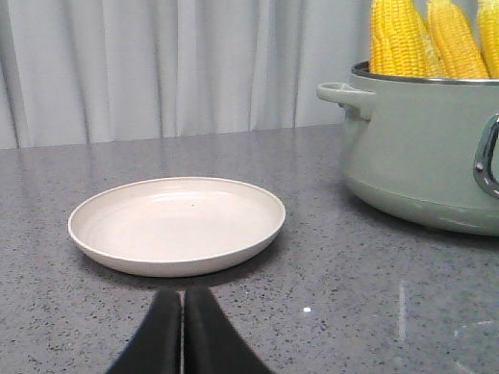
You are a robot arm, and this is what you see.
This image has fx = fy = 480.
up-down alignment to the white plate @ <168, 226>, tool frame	5 in down
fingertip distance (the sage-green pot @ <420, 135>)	13 in
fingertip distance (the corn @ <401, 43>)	17 in
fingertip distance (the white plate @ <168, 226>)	13 in
